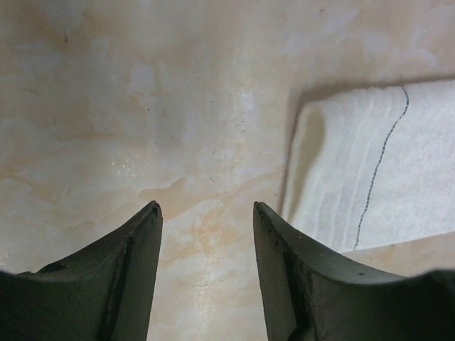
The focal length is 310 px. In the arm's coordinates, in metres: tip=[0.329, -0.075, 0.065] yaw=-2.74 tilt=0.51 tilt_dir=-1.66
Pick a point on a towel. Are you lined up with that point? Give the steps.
Towel: at (395, 177)
Where the gripper would land: (186, 167)
Offset right in the image ≈ 0.174 m
Offset up in the image ≈ -0.029 m
Image right, in the arm's axes = (cos(yaw), sin(yaw)) = (cos(-2.74), sin(-2.74)) = (-0.920, -0.391)
Image up, in the arm's axes = (-sin(yaw), cos(yaw)) = (0.391, -0.920)
Move = offset right × image right + offset up × image up = 0.174 × (-0.920, -0.391) + (-0.029) × (0.391, -0.920) = (-0.171, -0.041) m
New position = tip + move = (0.329, -0.075) + (-0.171, -0.041) = (0.158, -0.116) m
Distance to move = √((-0.171)² + (-0.041)²) = 0.176 m
Lined up (within 0.02 m)? 0.176 ≥ 0.02, so no
